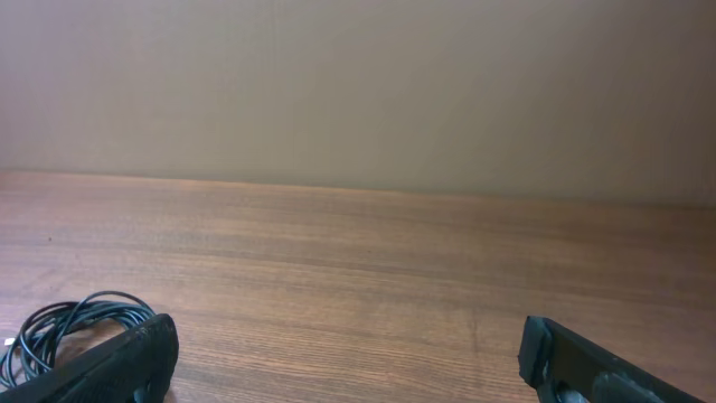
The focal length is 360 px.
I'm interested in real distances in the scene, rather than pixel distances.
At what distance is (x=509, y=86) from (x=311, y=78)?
0.307 m

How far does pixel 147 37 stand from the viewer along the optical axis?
58.3 cm

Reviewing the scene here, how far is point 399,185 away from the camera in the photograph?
0.645 meters

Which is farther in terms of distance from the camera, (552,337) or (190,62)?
(190,62)

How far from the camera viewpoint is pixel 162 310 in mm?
363

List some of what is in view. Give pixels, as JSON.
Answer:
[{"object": "cables", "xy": [68, 326]}]

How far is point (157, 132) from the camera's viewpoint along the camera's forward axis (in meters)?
0.657

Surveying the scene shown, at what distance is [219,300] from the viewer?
1.239ft

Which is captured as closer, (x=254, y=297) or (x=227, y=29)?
(x=254, y=297)

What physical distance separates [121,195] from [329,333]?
48.1 cm

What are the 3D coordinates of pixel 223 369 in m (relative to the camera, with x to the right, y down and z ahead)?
(-0.110, 0.141, 0.300)

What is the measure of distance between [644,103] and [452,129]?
0.280 metres

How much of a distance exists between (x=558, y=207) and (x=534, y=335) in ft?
1.856

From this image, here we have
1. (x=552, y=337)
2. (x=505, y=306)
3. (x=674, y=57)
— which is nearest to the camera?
(x=552, y=337)

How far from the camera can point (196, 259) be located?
1.460 feet

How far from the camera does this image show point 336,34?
547mm

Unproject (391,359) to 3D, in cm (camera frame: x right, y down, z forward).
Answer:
(3.1, 13.7, 31.1)

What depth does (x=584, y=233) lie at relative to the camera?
1.667ft
